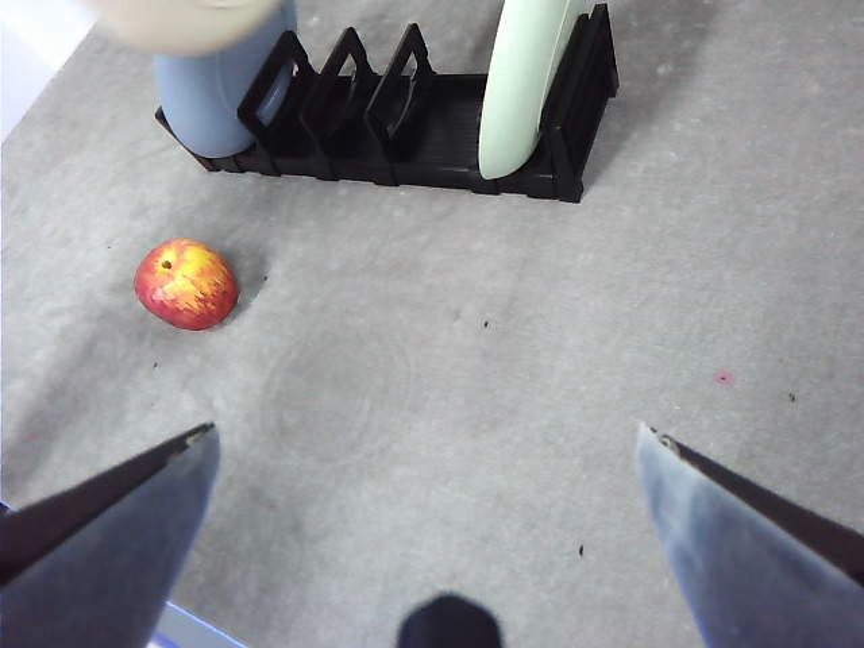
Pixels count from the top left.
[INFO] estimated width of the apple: 0.078 metres
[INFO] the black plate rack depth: 0.523 metres
